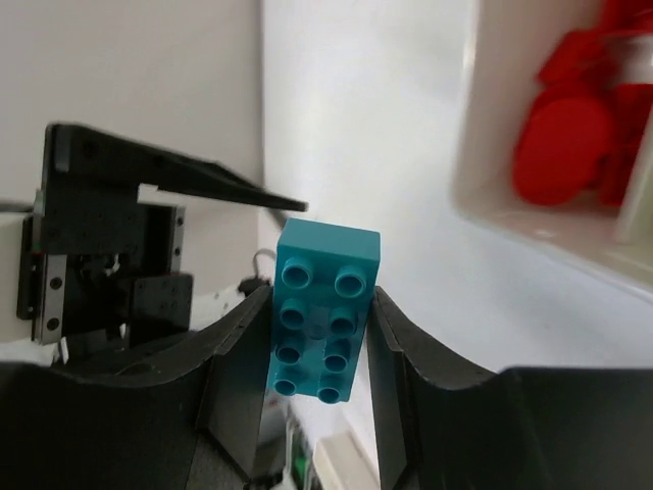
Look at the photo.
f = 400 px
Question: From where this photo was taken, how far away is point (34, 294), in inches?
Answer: about 7.4 inches

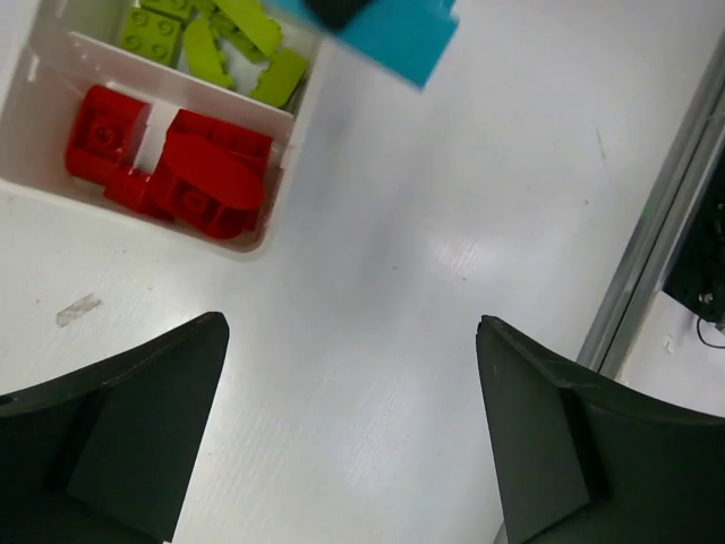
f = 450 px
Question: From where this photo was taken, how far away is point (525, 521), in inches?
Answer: about 3.9 inches

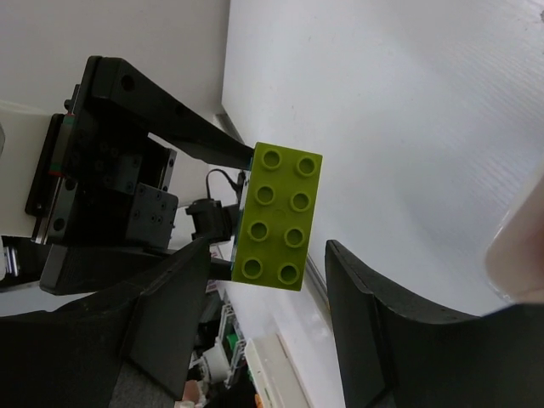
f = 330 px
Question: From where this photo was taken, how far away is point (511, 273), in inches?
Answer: about 6.6 inches

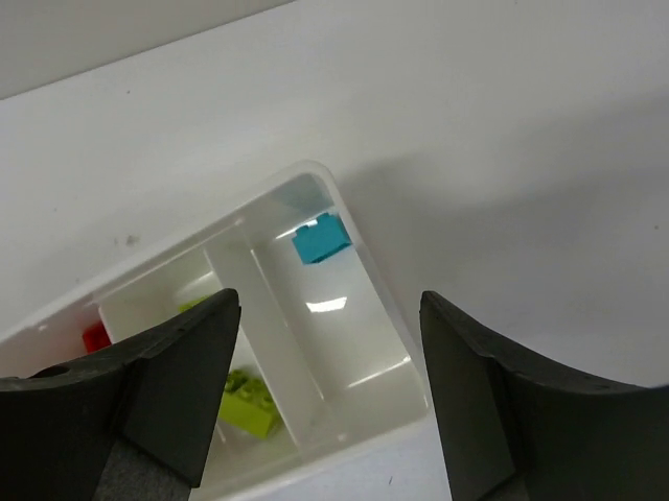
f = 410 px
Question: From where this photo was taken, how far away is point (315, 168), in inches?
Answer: about 7.8 inches

